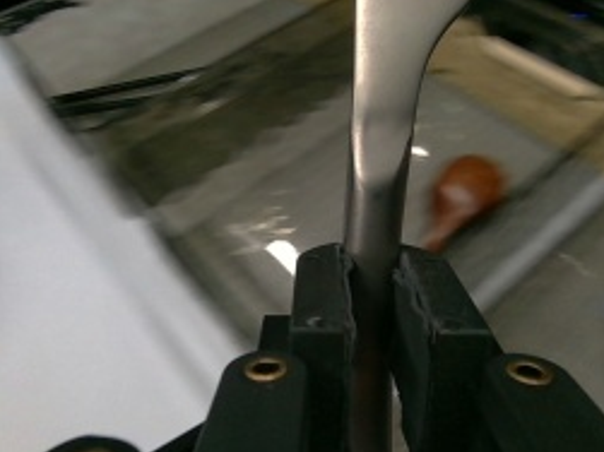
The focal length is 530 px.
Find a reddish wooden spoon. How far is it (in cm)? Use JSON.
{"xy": [470, 188], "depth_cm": 31.2}
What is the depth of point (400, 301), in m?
0.089
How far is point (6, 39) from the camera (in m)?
0.356
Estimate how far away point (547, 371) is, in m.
0.068
